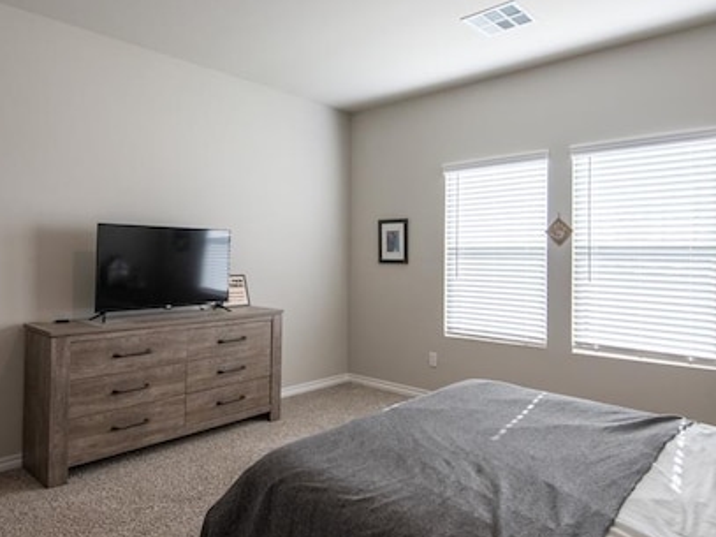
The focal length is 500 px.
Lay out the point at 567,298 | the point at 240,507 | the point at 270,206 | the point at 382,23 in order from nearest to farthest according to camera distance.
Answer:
1. the point at 240,507
2. the point at 382,23
3. the point at 567,298
4. the point at 270,206

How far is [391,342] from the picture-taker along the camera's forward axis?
15.6ft

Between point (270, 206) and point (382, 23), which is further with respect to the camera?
point (270, 206)

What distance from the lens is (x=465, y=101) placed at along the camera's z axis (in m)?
4.23

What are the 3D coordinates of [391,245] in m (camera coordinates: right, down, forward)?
(0.31, -0.22, 4.74)

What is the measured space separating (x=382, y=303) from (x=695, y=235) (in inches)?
101

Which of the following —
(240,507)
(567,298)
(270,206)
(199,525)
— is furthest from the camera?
(270,206)

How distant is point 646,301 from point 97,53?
4.02 m

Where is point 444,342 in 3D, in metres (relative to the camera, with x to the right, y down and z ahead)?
(0.75, 0.65, 4.38)

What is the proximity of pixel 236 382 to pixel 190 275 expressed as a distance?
841 mm

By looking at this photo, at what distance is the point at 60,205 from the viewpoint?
10.3 feet

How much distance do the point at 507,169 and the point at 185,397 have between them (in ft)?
9.72

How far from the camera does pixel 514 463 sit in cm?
153

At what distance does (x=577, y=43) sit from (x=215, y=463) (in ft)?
11.9

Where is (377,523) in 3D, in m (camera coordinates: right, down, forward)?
(0.05, 0.62, 1.22)

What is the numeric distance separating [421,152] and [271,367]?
2.30 meters

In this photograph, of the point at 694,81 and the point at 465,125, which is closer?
the point at 694,81

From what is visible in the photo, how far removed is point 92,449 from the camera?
112 inches

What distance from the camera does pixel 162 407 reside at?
317 cm

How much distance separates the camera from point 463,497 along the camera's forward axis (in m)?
1.31

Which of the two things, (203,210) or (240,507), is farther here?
(203,210)

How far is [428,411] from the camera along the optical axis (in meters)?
2.04

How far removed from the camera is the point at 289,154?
4509 millimetres
